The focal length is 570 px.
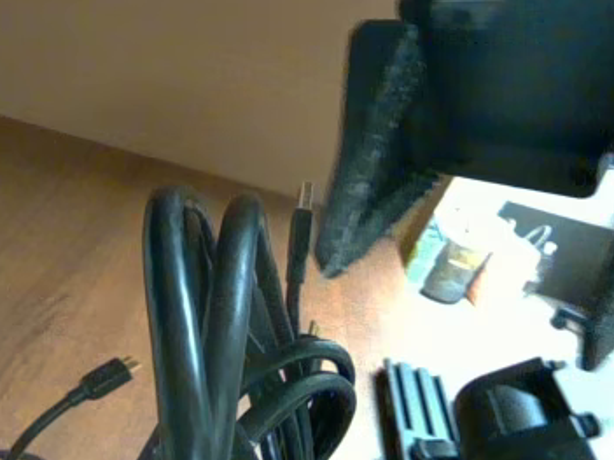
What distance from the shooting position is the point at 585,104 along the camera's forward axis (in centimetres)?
17.9

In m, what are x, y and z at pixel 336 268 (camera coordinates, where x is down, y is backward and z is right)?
(0.011, -0.171, 0.008)

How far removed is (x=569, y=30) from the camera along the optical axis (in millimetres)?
168

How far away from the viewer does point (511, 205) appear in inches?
101.37

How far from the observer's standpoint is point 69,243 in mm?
599

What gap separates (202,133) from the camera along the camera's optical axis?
2.774 ft

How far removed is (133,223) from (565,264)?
2407 mm

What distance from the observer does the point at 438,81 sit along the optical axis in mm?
202

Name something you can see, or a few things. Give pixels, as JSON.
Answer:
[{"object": "cables", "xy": [207, 319]}]

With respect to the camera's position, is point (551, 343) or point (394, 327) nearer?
point (394, 327)

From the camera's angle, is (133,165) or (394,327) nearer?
(394,327)

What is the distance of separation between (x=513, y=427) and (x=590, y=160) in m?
0.200

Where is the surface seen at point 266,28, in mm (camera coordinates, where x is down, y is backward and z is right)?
(-272, -779, -58)

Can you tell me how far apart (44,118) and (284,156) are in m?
0.378

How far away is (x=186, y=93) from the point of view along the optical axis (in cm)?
82.0

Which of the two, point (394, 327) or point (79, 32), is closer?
point (394, 327)

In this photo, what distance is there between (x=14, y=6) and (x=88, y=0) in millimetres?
113

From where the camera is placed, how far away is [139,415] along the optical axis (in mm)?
439
